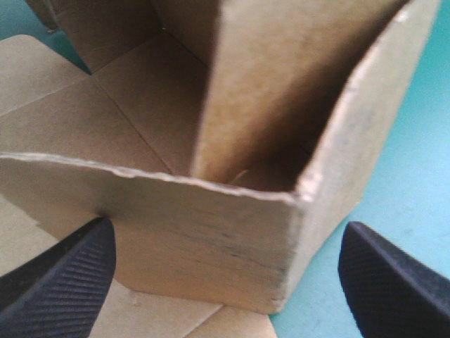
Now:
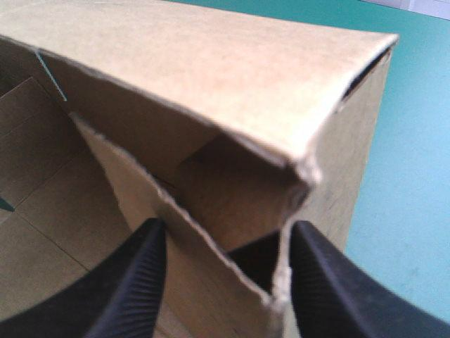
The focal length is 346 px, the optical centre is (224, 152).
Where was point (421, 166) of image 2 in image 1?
[442, 145]
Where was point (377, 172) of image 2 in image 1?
[397, 141]
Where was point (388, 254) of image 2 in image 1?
[383, 212]
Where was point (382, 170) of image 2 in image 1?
[402, 140]
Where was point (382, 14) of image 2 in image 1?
out of view
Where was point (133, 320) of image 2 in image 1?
on the gripper
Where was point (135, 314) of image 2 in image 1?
on the gripper
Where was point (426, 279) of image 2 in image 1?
[413, 241]
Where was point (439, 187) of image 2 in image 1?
out of view
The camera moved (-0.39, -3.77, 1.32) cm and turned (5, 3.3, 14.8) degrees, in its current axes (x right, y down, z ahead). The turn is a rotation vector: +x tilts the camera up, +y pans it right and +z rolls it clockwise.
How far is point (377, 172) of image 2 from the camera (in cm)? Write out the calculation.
Same point in image 1: (397, 141)
Lens distortion: small
Corrected for the turn = (397, 141) rotated by (-5, -3.3, -14.8) degrees = (368, 131)
Shift in y = 131 − 172 = -41 px
Pixels from centre = 131 − 152 = -21 px
Depth = (focal length × move down − pixels from centre × move ahead) ÷ shift = (346 × (-3.77) − (-21) × 1.32) ÷ (-41) = (-1304.42 − (-27.72)) ÷ (-41) = -1276.7 ÷ (-41) = 31.1 cm
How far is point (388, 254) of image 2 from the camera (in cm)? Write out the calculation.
Same point in image 1: (383, 212)
Lens distortion: small
Corrected for the turn = (383, 212) rotated by (-5, -3.3, -14.8) degrees = (375, 201)
Shift in y = 201 − 254 = -53 px
Pixels from centre = 201 − 152 = 49 px
Depth = (focal length × move down − pixels from centre × move ahead) ÷ shift = (346 × (-3.77) − 49 × 1.32) ÷ (-53) = (-1304.42 − 64.68) ÷ (-53) = -1369.1 ÷ (-53) = 25.8 cm
